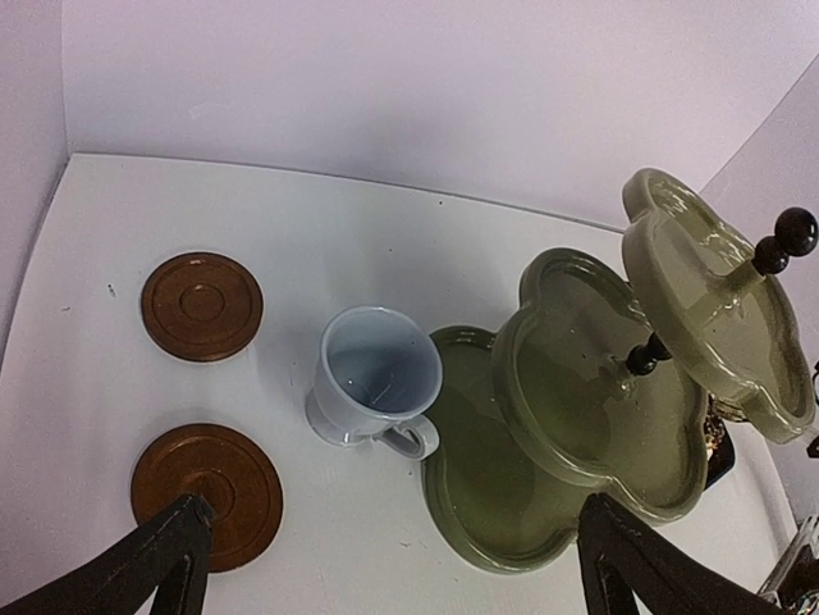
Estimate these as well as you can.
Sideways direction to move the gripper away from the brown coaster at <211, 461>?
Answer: right
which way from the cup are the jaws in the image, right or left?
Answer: right
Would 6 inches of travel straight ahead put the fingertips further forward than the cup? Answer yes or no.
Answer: no
